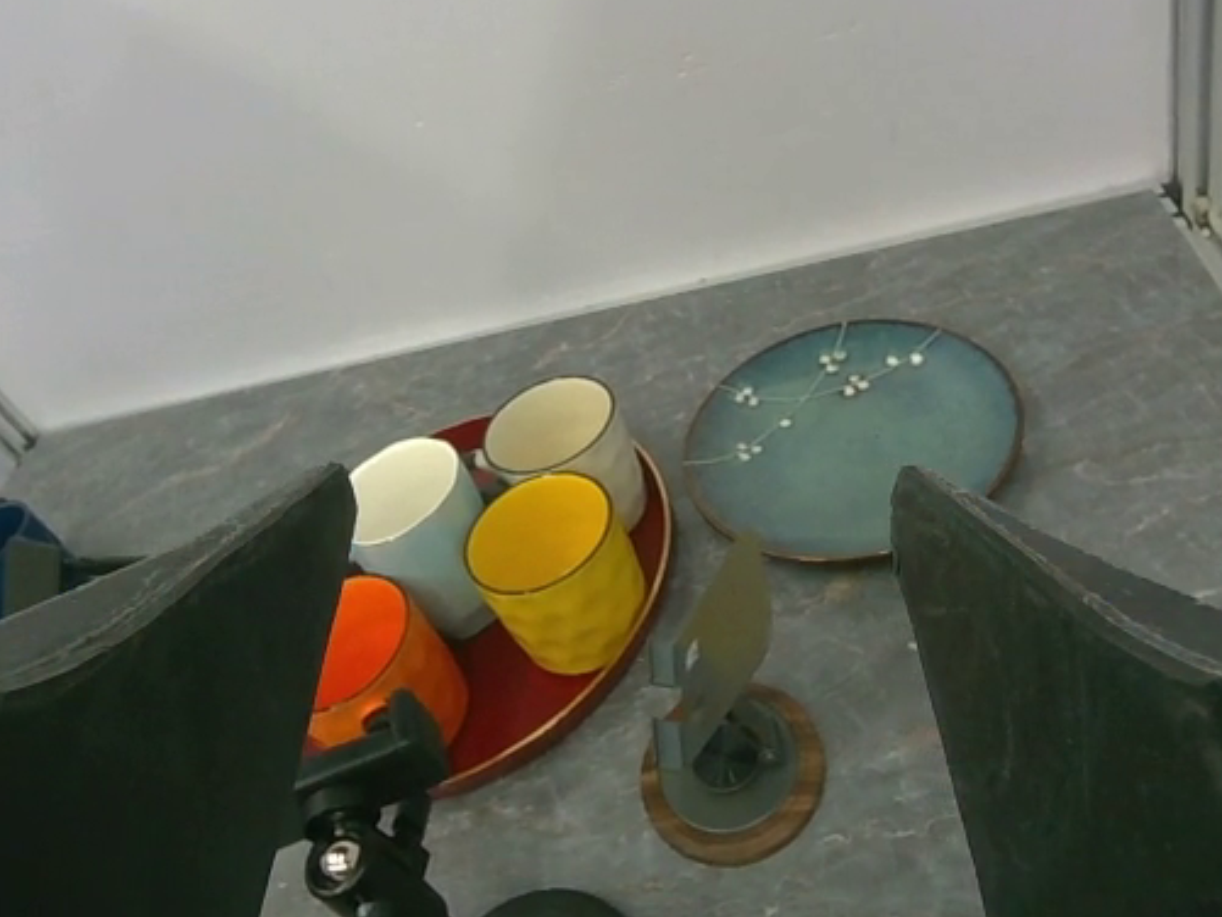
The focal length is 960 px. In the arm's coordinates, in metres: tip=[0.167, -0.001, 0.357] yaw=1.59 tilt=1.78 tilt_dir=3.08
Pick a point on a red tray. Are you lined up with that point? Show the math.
Red tray: pixel (528, 706)
Going straight down, the gripper lands: below the picture
Gap right in the picture ~ -0.177 m
Gap up in the picture ~ 0.209 m
Picture right, in the arm's axes = (cos(yaw), sin(yaw)) = (cos(1.59), sin(1.59)) = (-0.019, 1.000)
Picture up, in the arm's axes = (-sin(yaw), cos(yaw)) = (-1.000, -0.019)
Move = gap right * picture right + gap up * picture up = -0.177 * (-0.019, 1.000) + 0.209 * (-1.000, -0.019) = (-0.206, -0.181) m
New position = tip + move = (0.167, -0.001) + (-0.206, -0.181) = (-0.039, -0.182) m
Distance to move = sqrt((-0.206)**2 + (-0.181)**2) = 0.274 m
Lined up (within 0.02 m)? 0.274 >= 0.02, so no
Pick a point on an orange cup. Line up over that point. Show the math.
Orange cup: pixel (381, 649)
Going straight down, the gripper lands: below the picture
Gap right in the picture ~ -0.224 m
Gap up in the picture ~ 0.201 m
Picture right, in the arm's axes = (cos(yaw), sin(yaw)) = (cos(1.59), sin(1.59)) = (-0.019, 1.000)
Picture up, in the arm's axes = (-sin(yaw), cos(yaw)) = (-1.000, -0.019)
Move = gap right * picture right + gap up * picture up = -0.224 * (-0.019, 1.000) + 0.201 * (-1.000, -0.019) = (-0.197, -0.228) m
New position = tip + move = (0.167, -0.001) + (-0.197, -0.228) = (-0.030, -0.229) m
Distance to move = sqrt((-0.197)**2 + (-0.228)**2) = 0.301 m
Lined up before the move (within 0.02 m)? 0.301 >= 0.02, so no
